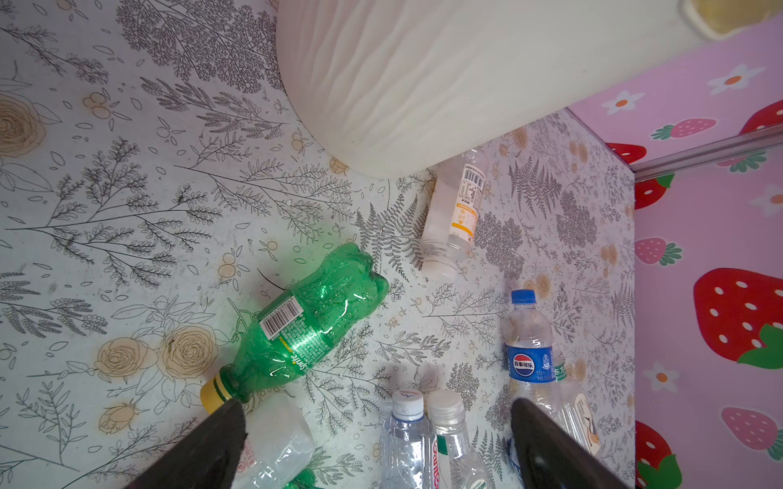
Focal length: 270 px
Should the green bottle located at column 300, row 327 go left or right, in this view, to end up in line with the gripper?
right
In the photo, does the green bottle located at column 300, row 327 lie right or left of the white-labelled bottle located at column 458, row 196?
left
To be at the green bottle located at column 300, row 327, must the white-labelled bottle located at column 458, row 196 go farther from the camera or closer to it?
closer
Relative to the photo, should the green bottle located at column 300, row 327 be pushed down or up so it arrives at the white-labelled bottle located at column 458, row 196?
up
